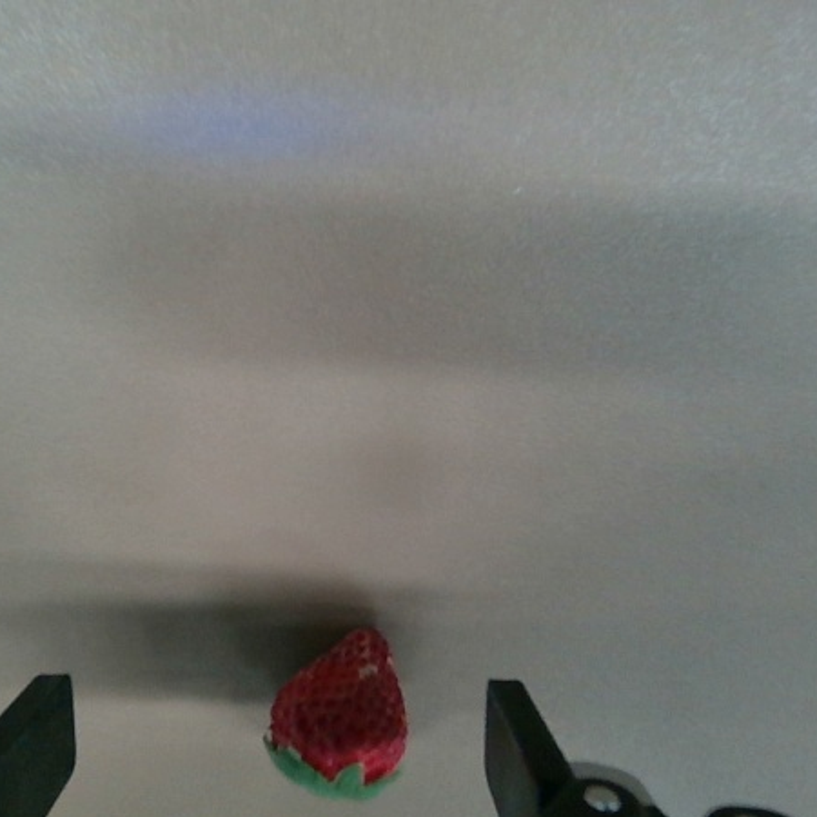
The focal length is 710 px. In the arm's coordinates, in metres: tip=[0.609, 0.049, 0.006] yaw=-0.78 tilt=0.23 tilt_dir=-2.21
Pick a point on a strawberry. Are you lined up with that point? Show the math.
Strawberry: at (338, 730)
Going straight down, the gripper lands at: (287, 694)
Offset right in the picture ≈ 0.011 m
Offset up in the picture ≈ 0.000 m
Picture right, in the arm's axes = (cos(yaw), sin(yaw)) = (cos(-0.78), sin(-0.78)) = (0.711, -0.703)
Picture up, in the arm's axes = (-sin(yaw), cos(yaw)) = (0.703, 0.711)
Move = offset right × picture right + offset up × picture up = 0.011 × (0.711, -0.703) + 0.000 × (0.703, 0.711) = (0.008, -0.008) m
Target = tip + move = (0.609, 0.049) + (0.008, -0.008) = (0.617, 0.041) m
Distance to move = √(0.008² + (-0.008)²) = 0.011 m
Lined up (within 0.02 m)? 0.011 < 0.02, so yes
